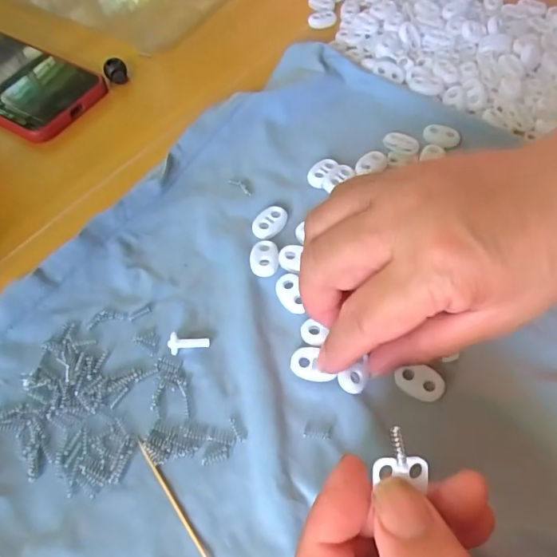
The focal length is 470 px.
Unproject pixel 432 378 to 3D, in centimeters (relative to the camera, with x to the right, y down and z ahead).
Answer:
(7.0, 4.5, 21.5)

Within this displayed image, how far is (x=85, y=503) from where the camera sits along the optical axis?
0.641 feet

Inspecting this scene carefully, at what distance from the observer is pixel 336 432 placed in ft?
0.689

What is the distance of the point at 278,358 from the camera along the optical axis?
0.743 feet

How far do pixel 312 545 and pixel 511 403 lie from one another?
0.121 m

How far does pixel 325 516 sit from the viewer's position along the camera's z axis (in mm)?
139

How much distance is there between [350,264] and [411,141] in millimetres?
144

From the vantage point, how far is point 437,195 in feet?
0.557

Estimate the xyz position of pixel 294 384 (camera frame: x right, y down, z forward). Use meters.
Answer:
(0.008, 0.049, 0.220)

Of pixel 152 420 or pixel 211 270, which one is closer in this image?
pixel 152 420

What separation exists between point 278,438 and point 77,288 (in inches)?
5.19

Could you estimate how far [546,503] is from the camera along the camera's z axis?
19.1cm

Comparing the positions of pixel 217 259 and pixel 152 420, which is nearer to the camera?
pixel 152 420

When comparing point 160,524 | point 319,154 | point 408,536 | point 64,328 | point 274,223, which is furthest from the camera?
point 319,154

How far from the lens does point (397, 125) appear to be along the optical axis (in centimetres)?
30.8

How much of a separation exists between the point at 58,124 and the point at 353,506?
0.971 ft

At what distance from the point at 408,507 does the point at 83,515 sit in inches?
5.23

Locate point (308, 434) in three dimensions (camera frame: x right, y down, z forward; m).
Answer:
(0.013, 0.069, 0.209)

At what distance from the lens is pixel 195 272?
0.835 feet

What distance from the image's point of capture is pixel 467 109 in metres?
0.306

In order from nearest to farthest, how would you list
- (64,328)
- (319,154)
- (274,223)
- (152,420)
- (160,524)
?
1. (160,524)
2. (152,420)
3. (64,328)
4. (274,223)
5. (319,154)

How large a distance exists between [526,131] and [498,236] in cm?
17.8
